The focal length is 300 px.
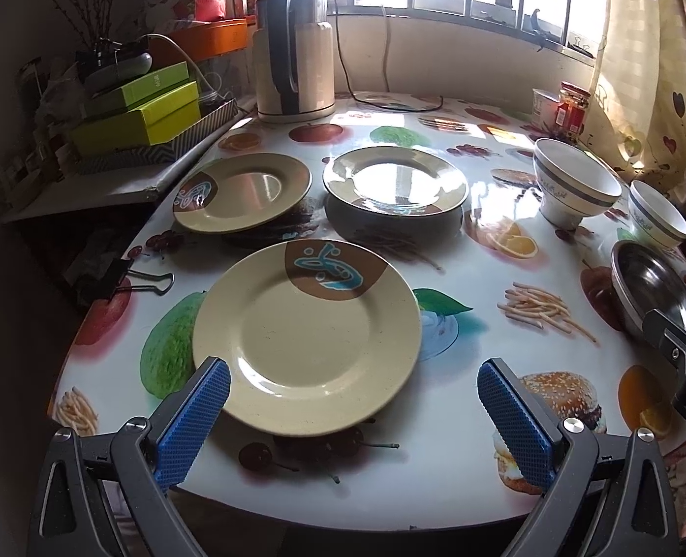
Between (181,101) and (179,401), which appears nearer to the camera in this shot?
(179,401)

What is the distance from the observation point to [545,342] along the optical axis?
181mm

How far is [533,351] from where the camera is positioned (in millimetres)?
178

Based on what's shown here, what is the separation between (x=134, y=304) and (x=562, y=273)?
381mm

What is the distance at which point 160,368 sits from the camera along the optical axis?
17.8 cm

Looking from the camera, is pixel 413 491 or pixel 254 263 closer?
pixel 413 491

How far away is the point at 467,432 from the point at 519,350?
0.07 metres

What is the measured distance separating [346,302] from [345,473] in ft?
0.37

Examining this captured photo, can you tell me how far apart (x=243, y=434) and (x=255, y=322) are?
78 mm

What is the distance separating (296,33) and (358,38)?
0.30 meters

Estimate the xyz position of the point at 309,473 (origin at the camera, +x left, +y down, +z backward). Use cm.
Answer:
(1.8, 10.4, -13.7)

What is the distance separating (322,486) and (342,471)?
1.4 cm

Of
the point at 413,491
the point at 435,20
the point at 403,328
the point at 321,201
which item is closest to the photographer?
the point at 413,491

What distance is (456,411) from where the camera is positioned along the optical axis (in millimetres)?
157

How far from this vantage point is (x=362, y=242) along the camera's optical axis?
0.835 ft

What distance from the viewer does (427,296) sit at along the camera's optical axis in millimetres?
215

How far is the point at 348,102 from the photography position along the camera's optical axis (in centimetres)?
54.7

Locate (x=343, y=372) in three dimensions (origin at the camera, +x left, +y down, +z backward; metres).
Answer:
(0.000, 0.056, -0.175)

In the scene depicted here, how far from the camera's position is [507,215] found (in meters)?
0.28

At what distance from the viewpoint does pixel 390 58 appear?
23.03 inches

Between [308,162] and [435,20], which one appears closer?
[308,162]

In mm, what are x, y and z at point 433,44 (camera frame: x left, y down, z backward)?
(-212, -561, -539)

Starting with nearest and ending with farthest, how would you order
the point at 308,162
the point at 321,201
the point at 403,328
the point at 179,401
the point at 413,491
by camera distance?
1. the point at 179,401
2. the point at 413,491
3. the point at 403,328
4. the point at 321,201
5. the point at 308,162
